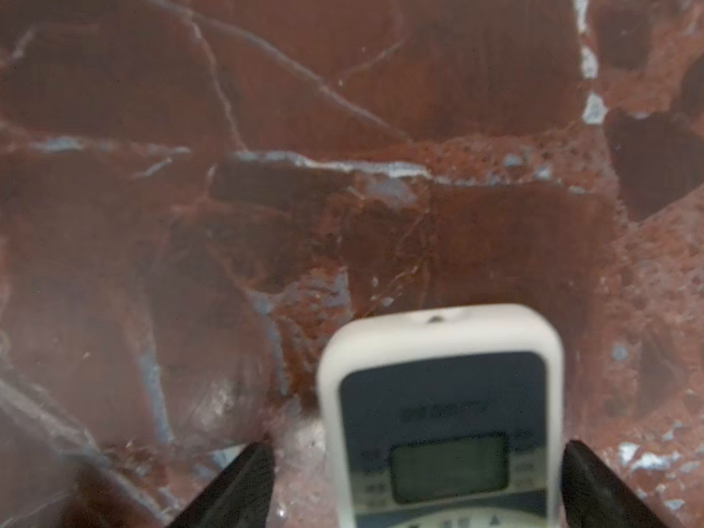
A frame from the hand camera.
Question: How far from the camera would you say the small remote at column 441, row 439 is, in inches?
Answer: 3.1

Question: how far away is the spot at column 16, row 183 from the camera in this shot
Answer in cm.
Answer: 9.2

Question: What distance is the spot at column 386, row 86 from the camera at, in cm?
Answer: 8.0

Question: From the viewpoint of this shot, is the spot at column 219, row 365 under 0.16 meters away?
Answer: yes

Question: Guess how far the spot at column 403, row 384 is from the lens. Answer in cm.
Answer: 7.8

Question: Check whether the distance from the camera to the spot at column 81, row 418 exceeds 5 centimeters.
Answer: yes

